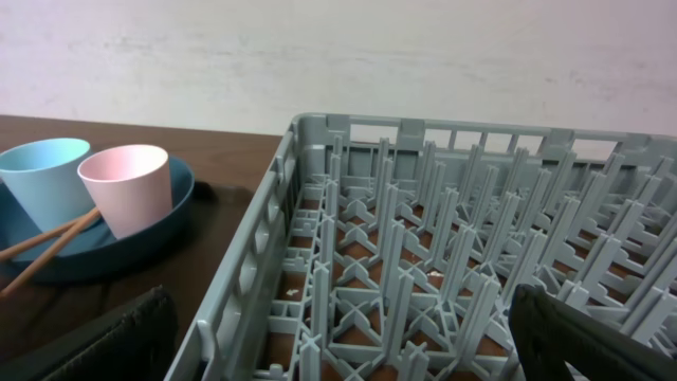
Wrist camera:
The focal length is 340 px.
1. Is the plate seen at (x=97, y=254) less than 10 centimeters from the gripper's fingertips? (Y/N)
N
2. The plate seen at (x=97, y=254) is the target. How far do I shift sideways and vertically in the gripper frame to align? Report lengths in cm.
19.9 left, 9.6 down
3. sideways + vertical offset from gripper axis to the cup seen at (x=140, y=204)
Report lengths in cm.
18.3 left, 7.4 down
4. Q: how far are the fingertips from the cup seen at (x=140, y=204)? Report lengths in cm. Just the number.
28.7
